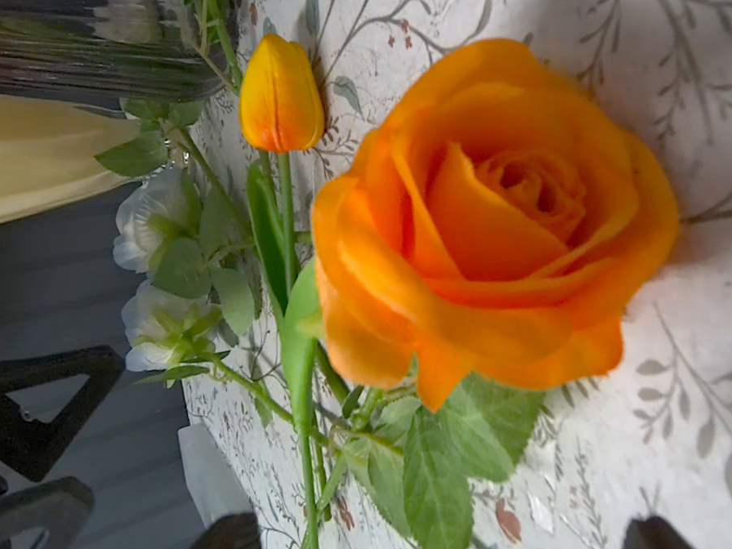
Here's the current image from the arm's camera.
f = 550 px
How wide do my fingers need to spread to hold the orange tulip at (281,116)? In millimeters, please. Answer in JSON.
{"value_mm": 32}

